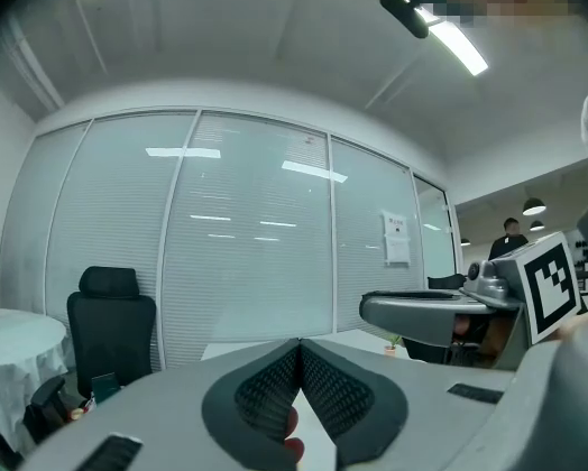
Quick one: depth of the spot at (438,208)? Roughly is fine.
6 ft.

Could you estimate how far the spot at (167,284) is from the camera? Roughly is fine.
3 ft.

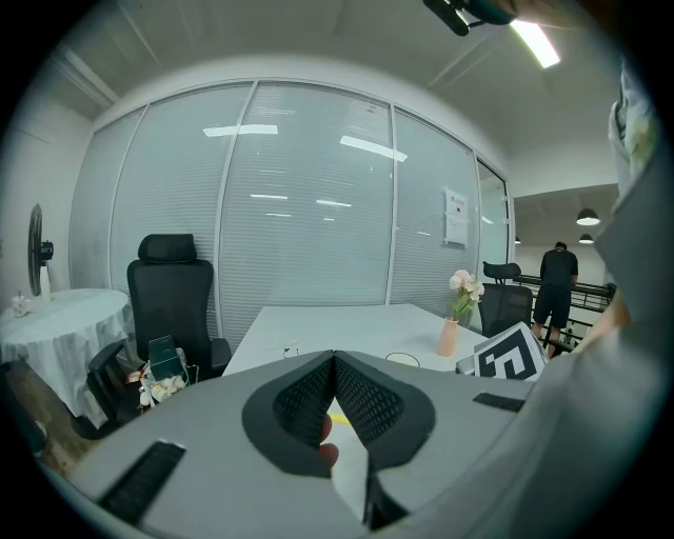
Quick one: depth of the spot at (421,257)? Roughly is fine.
4 ft.

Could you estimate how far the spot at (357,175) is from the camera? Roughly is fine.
3 ft.

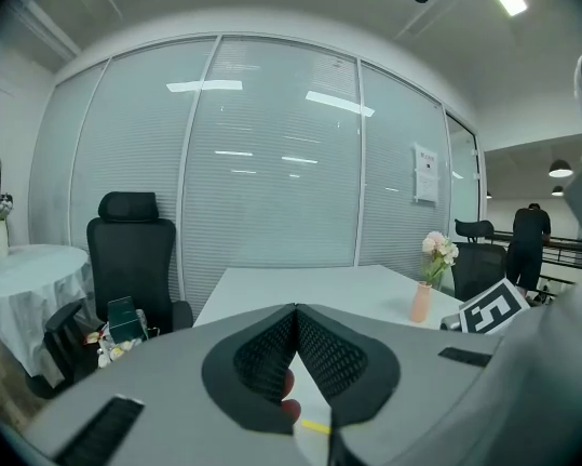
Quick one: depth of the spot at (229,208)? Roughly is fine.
3 ft.

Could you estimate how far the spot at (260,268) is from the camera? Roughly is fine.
3 ft.

